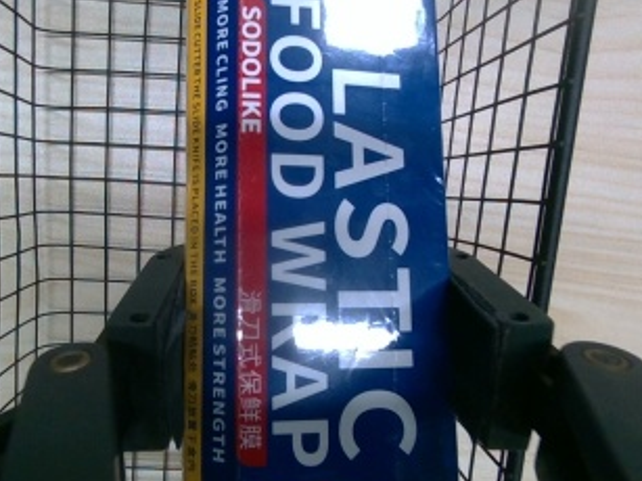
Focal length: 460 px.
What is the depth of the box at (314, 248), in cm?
7.7
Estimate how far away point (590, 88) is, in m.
0.181
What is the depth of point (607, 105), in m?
0.182
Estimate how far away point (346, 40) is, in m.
0.076
